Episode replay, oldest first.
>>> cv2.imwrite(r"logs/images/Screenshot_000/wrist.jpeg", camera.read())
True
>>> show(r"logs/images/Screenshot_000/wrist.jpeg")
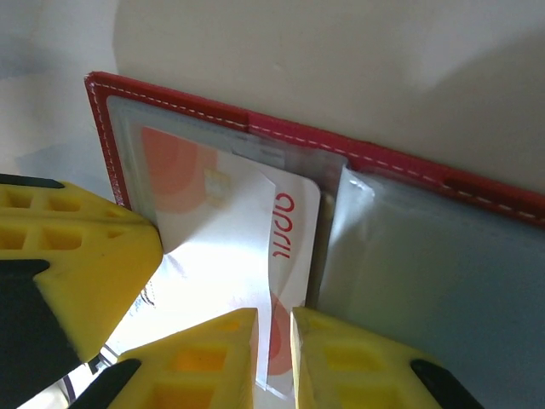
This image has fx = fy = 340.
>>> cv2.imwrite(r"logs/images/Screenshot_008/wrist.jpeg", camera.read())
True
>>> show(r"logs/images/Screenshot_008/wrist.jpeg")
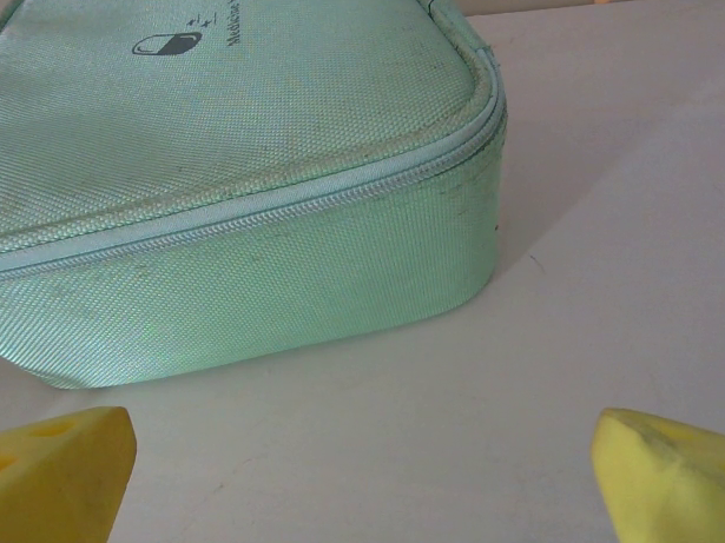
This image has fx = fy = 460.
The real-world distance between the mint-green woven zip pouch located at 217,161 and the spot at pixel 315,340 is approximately 8.2 centimetres.
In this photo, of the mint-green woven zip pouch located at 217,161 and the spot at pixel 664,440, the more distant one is the mint-green woven zip pouch located at 217,161.
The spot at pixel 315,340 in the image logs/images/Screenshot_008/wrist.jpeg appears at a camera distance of 18.6 centimetres.
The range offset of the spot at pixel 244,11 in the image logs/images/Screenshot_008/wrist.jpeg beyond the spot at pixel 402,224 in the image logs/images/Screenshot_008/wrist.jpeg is 6.2 centimetres.
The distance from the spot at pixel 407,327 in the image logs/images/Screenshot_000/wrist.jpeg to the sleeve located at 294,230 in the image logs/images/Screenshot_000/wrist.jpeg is 3.3 centimetres.
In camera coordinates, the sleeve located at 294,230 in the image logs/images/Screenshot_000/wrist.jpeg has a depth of 7.9 centimetres.
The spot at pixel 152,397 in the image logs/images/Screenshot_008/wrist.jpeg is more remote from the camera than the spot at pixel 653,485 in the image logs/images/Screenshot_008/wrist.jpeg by 11.5 centimetres.
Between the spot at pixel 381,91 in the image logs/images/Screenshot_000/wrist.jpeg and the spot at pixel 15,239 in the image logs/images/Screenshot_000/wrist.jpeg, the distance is 9.9 centimetres.
